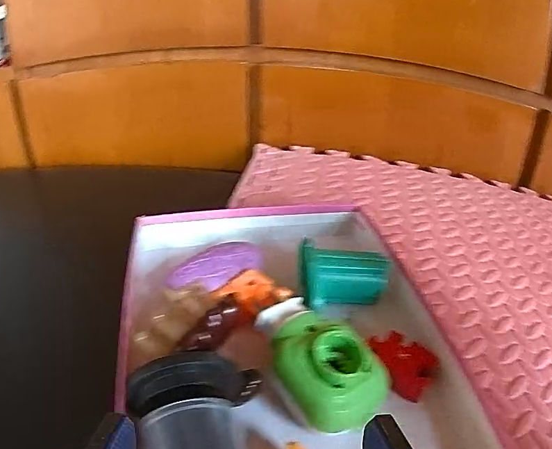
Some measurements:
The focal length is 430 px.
Check if the green round toy at pixel (x=331, y=378) is closer to camera than the pink foam mat at pixel (x=528, y=294). Yes.
Distance of the teal spool at pixel (x=344, y=277) from the lens? Answer in a sentence. Looking through the camera, the teal spool at pixel (x=344, y=277) is about 277 mm away.
Please report the distance between the lens and the spot at (x=390, y=258). Answer in a sentence. Along the camera's viewing axis, the spot at (x=390, y=258) is 306 mm out.
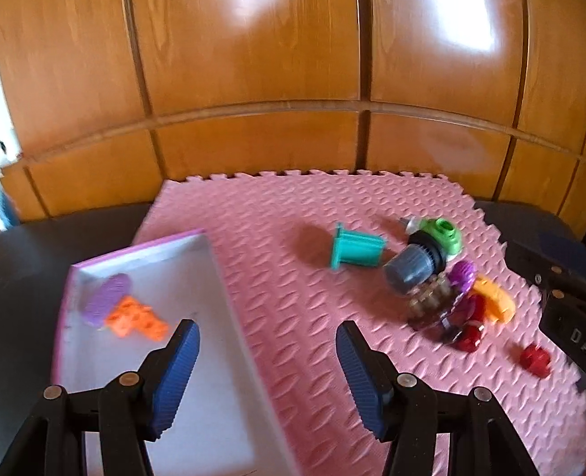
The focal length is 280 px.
Check if the spot at (x=144, y=249) is closer to camera than the shallow white pink-rimmed cardboard tray at pixel (x=197, y=387). No.
Distance of the spot at (x=408, y=247) from the lens? Answer in a sentence. Looking through the camera, the spot at (x=408, y=247) is about 285 mm away.
Please report the distance between the lens and the pink foam mat at pixel (x=295, y=342). Answer in a sentence. Along the camera's viewing axis, the pink foam mat at pixel (x=295, y=342) is 243 mm out.
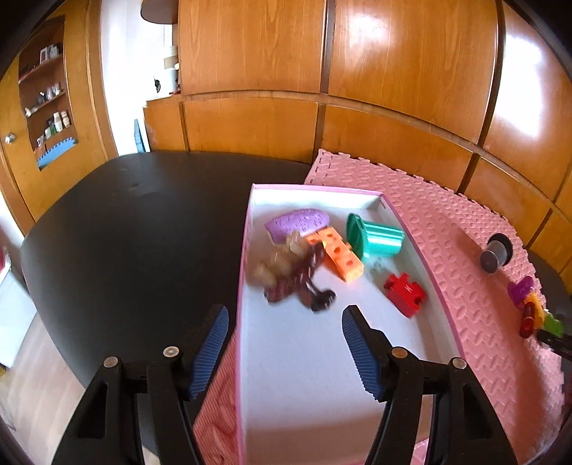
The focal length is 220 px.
Check if the spot at (x=408, y=193) is closer to camera than the teal fluted cup at pixel (x=375, y=238). No.
Distance of the pink-rimmed white cardboard box at pixel (x=246, y=250) from the lens? Answer in a sentence. Looking through the camera, the pink-rimmed white cardboard box at pixel (x=246, y=250) is about 205 mm away.
Please report the distance between the lens and the purple oval block at pixel (x=297, y=222). Answer in a sentence. Along the camera's viewing axis, the purple oval block at pixel (x=297, y=222) is 228 mm out.
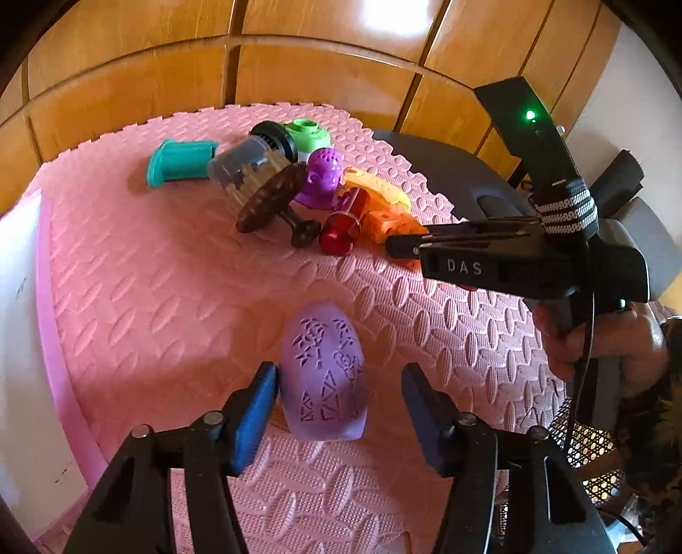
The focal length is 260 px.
Check if the red metallic cylinder at pixel (x=341, y=230) is closer to camera than the pink interlocking foam mat at pixel (x=170, y=298). No.
Distance of the stem at pixel (x=306, y=232) from the lens? Answer in a sentence. Looking through the camera, the stem at pixel (x=306, y=232) is about 171 mm away.
Please report the distance between the lens and the yellow-orange curved plastic wedge at pixel (x=379, y=187). Answer in a sentence. Along the camera's viewing axis, the yellow-orange curved plastic wedge at pixel (x=379, y=187) is 212 mm out.
